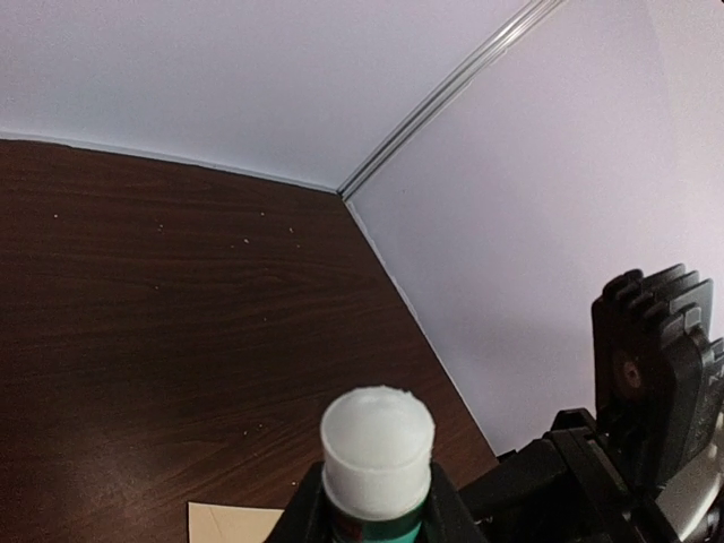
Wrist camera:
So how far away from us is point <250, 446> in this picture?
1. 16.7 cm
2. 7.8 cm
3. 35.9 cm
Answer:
3
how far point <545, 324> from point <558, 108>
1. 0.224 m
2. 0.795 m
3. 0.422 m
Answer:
3
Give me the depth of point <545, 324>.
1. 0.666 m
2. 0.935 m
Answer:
1
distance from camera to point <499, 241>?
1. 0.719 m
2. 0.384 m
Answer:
1
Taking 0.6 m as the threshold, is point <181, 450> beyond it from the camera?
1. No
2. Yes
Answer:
1
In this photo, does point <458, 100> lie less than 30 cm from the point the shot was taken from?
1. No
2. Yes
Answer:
1
